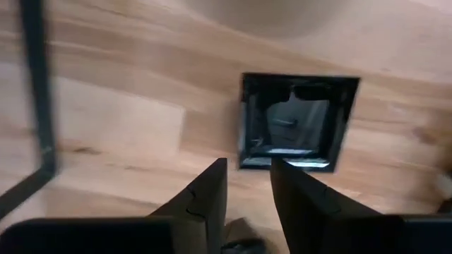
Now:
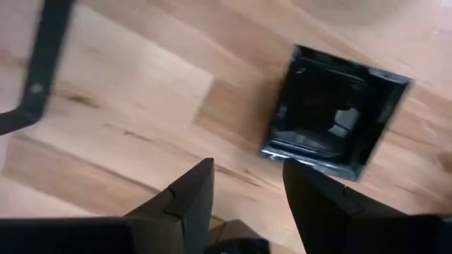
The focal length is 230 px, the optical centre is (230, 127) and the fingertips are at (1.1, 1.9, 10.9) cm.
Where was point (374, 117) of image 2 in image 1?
[339, 112]
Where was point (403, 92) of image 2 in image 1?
[357, 87]
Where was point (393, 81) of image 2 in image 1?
[345, 79]
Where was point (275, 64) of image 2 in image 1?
[234, 86]
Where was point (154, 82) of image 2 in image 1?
[136, 123]
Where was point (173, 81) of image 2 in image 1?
[151, 119]
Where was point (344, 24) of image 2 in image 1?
[289, 36]
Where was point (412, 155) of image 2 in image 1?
[387, 135]
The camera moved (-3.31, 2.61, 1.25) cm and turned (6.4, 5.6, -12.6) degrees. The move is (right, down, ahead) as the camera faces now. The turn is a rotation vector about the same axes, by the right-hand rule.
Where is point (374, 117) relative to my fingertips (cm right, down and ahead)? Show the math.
Match in image 1: (339, 112)
Lens distortion: small
Corrected for the turn = (339, 112) rotated by (-6.4, -5.6, 12.6) degrees = (311, 159)
Disparity in x = 311 - 374 = -63 px
Pixels from centre = 311 - 230 = 81 px
Depth = (focal length * move right - pixels from centre * move ahead) / disparity = (230 * (-3.31) - 81 * 1.25) / (-63) = (-761.3 - 101.25) / (-63) = -862.55 / (-63) = 13.7 cm
Right of the camera = (x - centre x) * depth / focal length = (374 - 230) * 13.7 / 230 = 8.6 cm
Down from the camera = (y - centre y) * depth / focal length = (117 - 127) * 13.7 / 230 = -0.6 cm
Offset = (right, down, depth) - fingertips = (8.6, -0.6, 13.7) - (1.1, 1.9, 10.9) = (7.5, -2.5, 2.8) cm
Between the fingers? no
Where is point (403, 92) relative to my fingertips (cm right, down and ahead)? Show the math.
Match in image 1: (357, 87)
Lens distortion: small
Corrected for the turn = (357, 87) rotated by (-6.4, -5.6, 12.6) degrees = (331, 139)
Disparity in x = 331 - 403 = -72 px
Pixels from centre = 331 - 230 = 101 px
Depth = (focal length * move right - pixels from centre * move ahead) / disparity = (230 * (-3.31) - 101 * 1.25) / (-72) = (-761.3 - 126.25) / (-72) = -887.55 / (-72) = 12.3 cm
Right of the camera ~ 9.4 cm
Down from the camera ~ -1.9 cm
Offset = (right, down, depth) - fingertips = (9.4, -1.9, 12.3) - (1.1, 1.9, 10.9) = (8.3, -3.8, 1.4) cm
Between the fingers? no
